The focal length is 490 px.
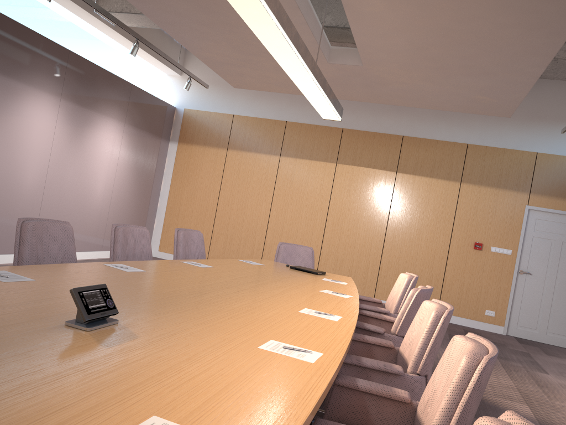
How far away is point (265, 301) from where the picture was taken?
117 inches

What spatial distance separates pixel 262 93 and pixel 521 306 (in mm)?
5909

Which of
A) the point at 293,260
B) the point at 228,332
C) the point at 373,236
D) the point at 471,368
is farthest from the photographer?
the point at 373,236

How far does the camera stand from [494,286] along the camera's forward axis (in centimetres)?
812

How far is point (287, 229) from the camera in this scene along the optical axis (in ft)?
29.9

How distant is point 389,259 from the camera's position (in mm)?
8596

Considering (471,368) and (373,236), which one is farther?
(373,236)

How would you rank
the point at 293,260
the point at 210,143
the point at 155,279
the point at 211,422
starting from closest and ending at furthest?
the point at 211,422, the point at 155,279, the point at 293,260, the point at 210,143

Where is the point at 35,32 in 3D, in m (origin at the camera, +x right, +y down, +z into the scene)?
(-3.18, -2.31, 6.31)

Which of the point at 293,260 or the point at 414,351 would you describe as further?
the point at 293,260

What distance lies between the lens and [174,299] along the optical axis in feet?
8.38

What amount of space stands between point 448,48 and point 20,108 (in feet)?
17.1

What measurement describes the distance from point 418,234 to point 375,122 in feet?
6.99

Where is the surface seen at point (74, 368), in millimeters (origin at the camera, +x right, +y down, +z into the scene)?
(-591, 442, 1392)

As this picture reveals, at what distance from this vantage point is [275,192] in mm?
9225

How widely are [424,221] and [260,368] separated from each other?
725 centimetres

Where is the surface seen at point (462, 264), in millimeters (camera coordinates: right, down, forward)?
(3033, 871, 8262)

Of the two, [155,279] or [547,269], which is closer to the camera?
[155,279]

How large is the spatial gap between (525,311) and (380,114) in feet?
13.5

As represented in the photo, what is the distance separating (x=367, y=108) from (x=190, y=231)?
4.84 metres

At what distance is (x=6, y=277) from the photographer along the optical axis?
2359 mm

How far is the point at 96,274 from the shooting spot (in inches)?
112

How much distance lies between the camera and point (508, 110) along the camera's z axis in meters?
6.23
